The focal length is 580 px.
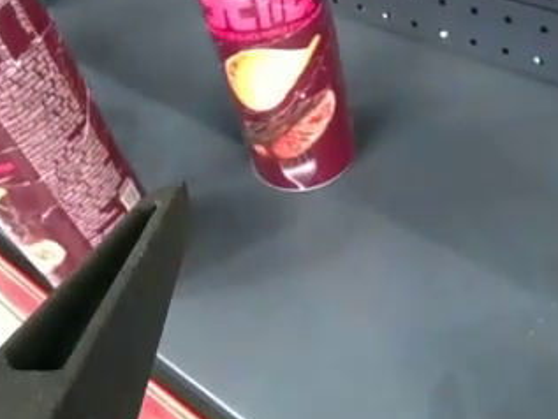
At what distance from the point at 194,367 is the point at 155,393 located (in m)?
0.02

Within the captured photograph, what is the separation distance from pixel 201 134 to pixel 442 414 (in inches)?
9.67

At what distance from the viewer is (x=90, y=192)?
0.26 metres

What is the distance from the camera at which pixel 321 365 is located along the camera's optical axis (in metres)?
0.27

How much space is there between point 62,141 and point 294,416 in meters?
0.15

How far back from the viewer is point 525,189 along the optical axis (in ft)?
1.04

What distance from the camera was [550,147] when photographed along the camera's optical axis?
0.34 metres

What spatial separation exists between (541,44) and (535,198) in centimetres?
12.5

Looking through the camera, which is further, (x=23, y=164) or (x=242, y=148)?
(x=242, y=148)

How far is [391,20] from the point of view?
1.438 ft

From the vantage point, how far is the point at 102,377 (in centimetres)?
9.1

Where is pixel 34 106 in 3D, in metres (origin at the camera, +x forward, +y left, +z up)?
(0.227, 0.089, 0.038)

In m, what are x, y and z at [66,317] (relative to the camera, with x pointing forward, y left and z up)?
(0.094, 0.032, -0.017)

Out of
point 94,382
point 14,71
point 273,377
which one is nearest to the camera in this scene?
point 94,382

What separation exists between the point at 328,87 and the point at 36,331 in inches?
9.33

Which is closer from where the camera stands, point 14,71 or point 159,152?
point 14,71

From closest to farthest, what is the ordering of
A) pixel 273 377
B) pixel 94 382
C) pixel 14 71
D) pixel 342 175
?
1. pixel 94 382
2. pixel 14 71
3. pixel 273 377
4. pixel 342 175

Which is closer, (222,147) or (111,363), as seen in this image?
(111,363)

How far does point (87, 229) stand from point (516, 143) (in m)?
0.25

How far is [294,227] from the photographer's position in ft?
1.08

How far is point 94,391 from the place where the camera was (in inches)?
3.45

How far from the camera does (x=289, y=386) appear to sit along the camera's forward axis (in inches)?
10.66

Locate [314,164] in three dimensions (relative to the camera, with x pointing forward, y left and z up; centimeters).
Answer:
(33.2, -2.1, 2.6)
